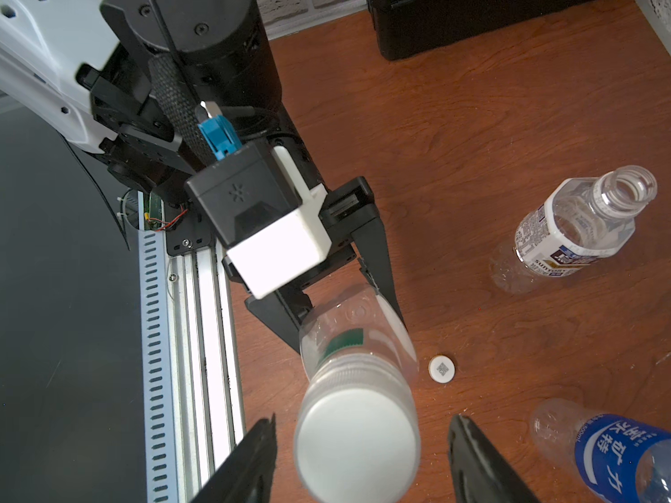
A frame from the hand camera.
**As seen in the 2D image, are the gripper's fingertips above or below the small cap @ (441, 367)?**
below

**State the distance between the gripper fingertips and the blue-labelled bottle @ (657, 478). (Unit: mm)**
218 millimetres

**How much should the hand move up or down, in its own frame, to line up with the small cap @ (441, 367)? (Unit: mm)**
182 millimetres down

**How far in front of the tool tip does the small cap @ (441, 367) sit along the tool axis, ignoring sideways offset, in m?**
0.216 metres

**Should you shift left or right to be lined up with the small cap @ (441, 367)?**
right

